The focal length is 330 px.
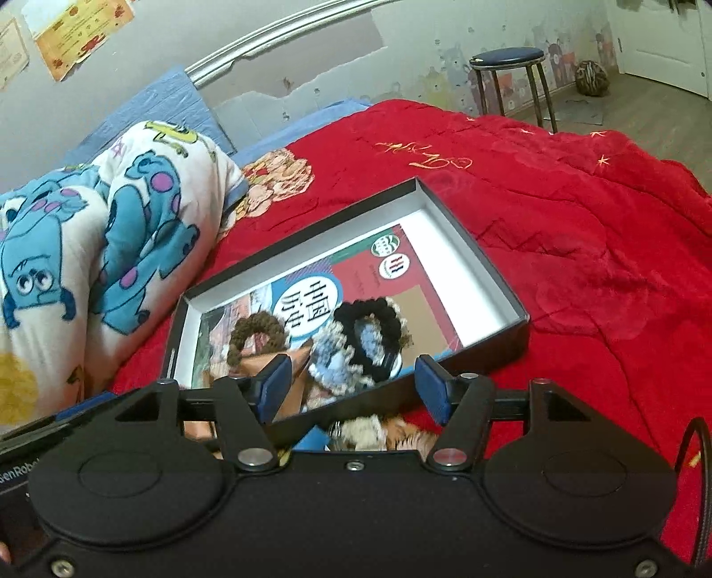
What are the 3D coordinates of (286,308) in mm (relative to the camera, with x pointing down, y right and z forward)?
(29, -70, 333)

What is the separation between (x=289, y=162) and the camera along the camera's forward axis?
0.65m

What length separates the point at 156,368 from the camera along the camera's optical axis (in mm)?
363

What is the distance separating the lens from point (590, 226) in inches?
9.99

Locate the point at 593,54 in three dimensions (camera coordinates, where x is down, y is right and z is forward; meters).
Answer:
(-1.566, 1.653, 1.422)

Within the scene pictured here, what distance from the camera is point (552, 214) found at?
0.28 m

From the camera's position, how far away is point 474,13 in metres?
1.09

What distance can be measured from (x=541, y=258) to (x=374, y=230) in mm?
182

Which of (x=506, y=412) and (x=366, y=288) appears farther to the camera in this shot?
(x=366, y=288)

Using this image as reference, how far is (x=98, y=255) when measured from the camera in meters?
0.38

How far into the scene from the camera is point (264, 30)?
89.6cm

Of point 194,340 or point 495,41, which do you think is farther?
point 495,41

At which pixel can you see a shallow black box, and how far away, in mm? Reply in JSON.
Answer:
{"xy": [469, 278], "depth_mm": 270}

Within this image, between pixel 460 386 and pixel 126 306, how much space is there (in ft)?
1.52

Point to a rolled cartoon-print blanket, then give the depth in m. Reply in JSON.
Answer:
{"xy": [89, 248], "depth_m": 0.356}

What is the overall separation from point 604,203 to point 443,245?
17.7 cm

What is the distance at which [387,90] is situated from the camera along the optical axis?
3.871 ft

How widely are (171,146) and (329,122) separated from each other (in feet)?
1.52
